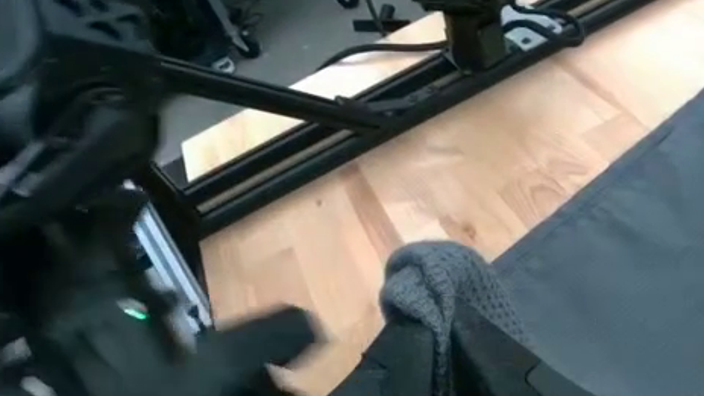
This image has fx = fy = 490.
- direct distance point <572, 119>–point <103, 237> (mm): 405
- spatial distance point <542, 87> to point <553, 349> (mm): 288
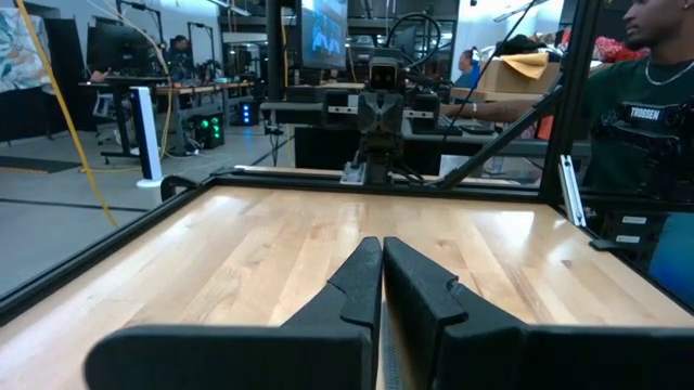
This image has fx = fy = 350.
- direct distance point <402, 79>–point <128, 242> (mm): 512
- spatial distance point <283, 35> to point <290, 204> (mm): 753
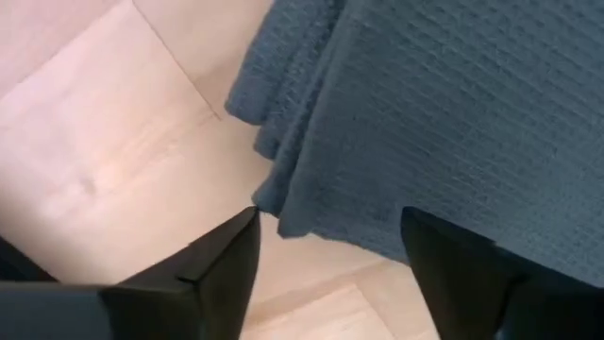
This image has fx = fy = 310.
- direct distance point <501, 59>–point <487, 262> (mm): 73
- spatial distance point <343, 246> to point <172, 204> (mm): 79
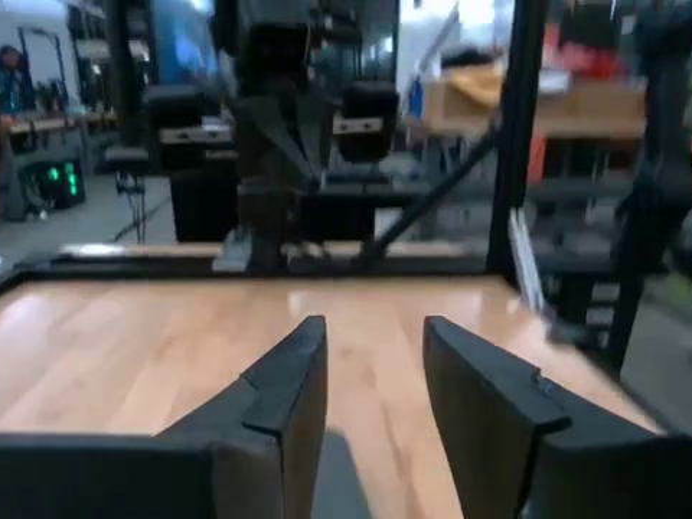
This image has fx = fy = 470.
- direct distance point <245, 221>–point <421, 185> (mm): 568
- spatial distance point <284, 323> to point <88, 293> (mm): 309
